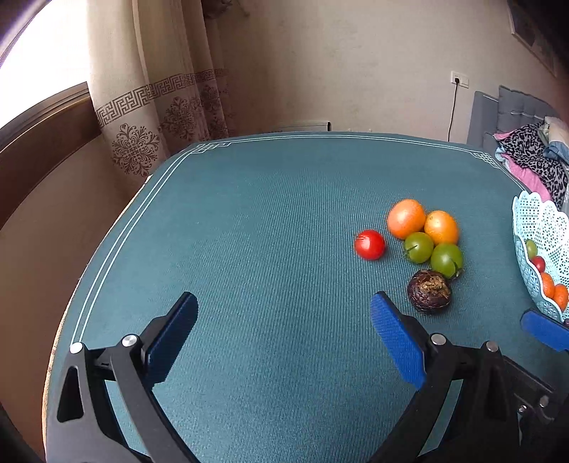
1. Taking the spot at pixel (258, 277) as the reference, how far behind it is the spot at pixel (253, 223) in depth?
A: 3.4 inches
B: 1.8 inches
B: 1.8 inches
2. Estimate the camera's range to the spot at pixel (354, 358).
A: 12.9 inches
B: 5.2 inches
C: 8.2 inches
B: 5.2 inches
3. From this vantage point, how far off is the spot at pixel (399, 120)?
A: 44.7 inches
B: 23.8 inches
A: 44.7 inches
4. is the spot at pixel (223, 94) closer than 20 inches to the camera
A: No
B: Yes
A: No
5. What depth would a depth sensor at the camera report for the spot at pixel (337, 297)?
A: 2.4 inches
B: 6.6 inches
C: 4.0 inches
B: 6.6 inches
